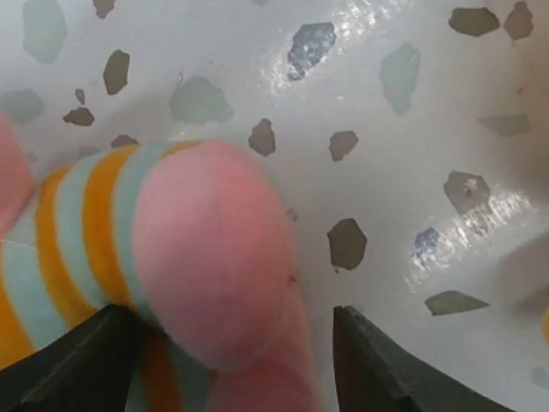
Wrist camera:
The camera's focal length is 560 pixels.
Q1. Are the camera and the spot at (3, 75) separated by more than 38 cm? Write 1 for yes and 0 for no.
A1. 0

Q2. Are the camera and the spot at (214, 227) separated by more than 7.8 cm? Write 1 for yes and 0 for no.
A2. 1

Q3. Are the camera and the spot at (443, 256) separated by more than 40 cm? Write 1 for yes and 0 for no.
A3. 0

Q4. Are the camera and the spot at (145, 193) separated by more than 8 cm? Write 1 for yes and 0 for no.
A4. 1

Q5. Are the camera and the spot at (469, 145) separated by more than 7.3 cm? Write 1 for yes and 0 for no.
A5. 1

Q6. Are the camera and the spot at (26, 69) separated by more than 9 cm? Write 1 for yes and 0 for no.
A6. 1

